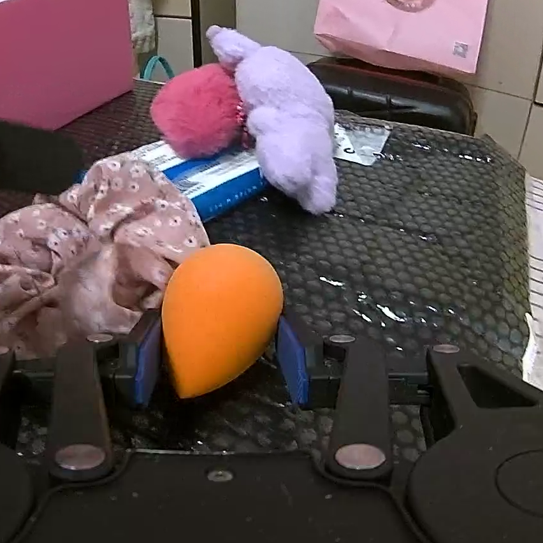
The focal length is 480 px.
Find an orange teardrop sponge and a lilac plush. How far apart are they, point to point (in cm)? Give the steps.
Orange teardrop sponge: pixel (224, 296), depth ≈ 13.1 cm
Lilac plush: pixel (290, 117), depth ≈ 24.3 cm
Offset across the image ≈ 8.1 cm
Depth offset = 24.3 − 13.1 = 11.2 cm
Distance = √(offset across the image² + depth offset²) = √(8.1² + 11.2²) = 13.8 cm
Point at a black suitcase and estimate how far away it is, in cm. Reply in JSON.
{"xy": [411, 97], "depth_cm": 77.1}
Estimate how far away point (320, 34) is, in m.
0.84
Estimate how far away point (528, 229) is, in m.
0.25
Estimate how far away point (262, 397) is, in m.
0.16
